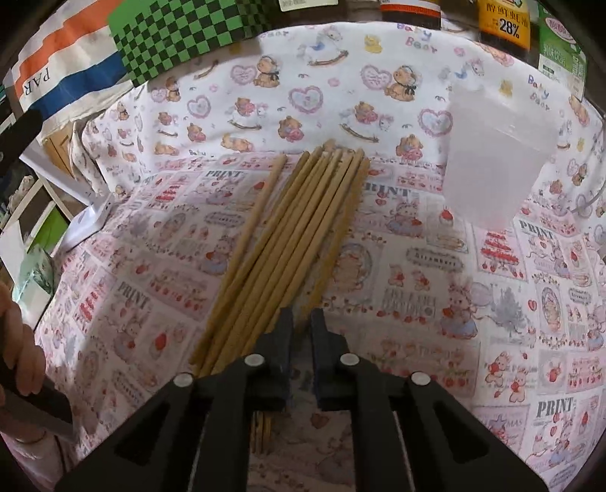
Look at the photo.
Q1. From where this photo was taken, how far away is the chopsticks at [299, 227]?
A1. 17.2 centimeters.

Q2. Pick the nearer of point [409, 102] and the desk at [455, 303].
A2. The desk at [455, 303].

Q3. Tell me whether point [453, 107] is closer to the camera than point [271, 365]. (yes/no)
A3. No.

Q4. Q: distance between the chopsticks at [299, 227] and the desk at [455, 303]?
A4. 12.2 centimeters.

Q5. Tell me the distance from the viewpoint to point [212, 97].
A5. 20.7 centimeters.

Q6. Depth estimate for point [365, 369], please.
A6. 7.0 centimeters.

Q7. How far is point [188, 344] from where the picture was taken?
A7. 13.1 centimeters.

